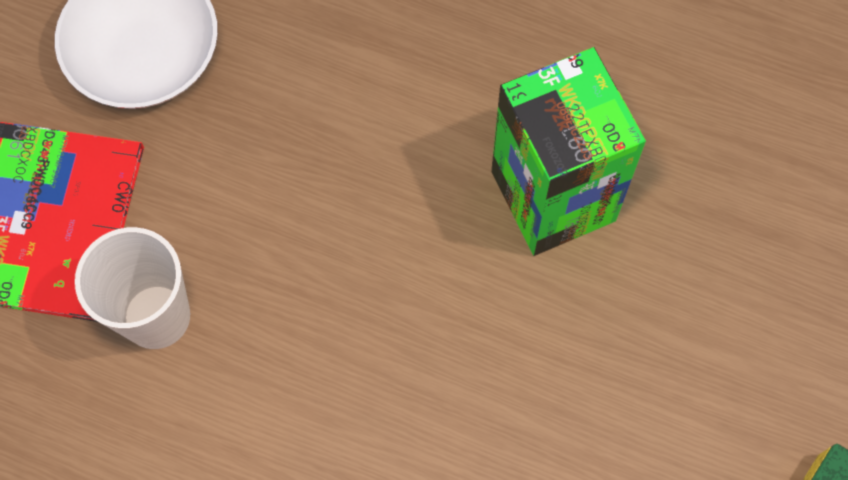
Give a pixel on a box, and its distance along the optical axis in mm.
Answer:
(564,150), 765 mm

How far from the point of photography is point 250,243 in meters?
0.894

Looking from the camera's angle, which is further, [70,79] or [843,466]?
[70,79]

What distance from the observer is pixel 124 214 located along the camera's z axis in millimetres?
901

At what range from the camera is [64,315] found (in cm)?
87.6

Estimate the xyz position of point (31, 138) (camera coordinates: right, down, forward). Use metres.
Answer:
(-0.278, -0.072, 0.912)

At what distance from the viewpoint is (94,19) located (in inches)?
37.03

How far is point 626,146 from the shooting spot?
76.6cm

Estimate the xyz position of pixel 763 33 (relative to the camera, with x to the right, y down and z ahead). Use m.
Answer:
(0.249, -0.152, 0.946)

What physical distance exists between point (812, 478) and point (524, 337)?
0.204 m

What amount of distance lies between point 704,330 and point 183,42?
0.426 m

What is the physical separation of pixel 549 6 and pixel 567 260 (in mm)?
199

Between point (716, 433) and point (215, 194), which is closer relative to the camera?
point (716, 433)

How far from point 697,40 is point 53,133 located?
470 millimetres

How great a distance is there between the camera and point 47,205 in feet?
2.935

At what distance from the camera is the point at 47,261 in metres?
0.881

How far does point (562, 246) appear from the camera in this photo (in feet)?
2.923

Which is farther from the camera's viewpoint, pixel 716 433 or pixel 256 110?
pixel 256 110
